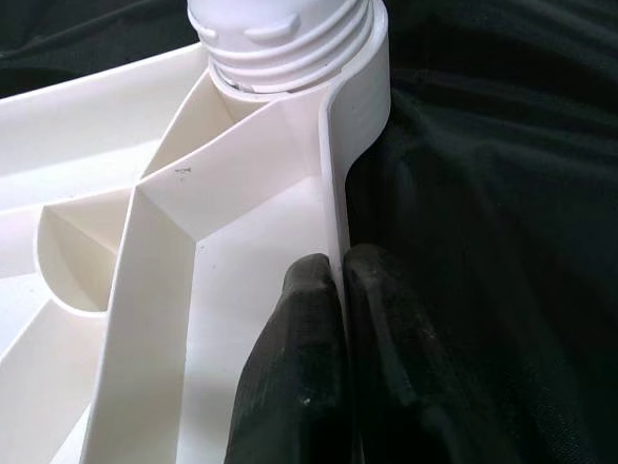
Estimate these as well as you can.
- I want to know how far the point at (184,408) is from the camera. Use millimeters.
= 95
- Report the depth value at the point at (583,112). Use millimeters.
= 113
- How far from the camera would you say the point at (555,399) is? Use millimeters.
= 83
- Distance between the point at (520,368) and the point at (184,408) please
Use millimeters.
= 72
